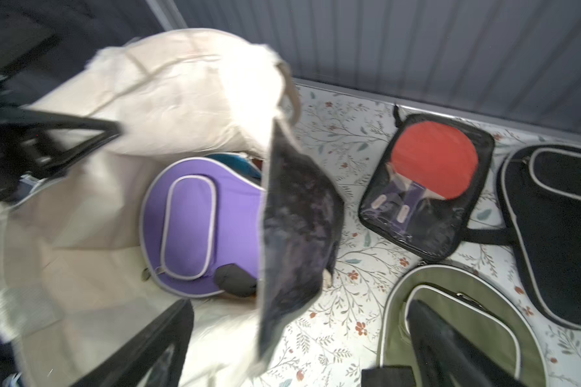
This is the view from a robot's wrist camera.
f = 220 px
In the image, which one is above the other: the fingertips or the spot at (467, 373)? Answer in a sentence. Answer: The fingertips appear above the spot at (467, 373) in the image.
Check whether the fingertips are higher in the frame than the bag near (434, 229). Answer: No.
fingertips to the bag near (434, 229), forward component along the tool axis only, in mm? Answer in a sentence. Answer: The bag near (434, 229) lies ahead of the gripper tips, along the gripper axis, by 241 mm.
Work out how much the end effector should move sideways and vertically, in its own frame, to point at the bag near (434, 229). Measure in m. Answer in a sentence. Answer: In the gripper's own frame, pointing the fingers straight at the bag near (434, 229) calls for a shift of 0.22 m to the right and 0.13 m down.
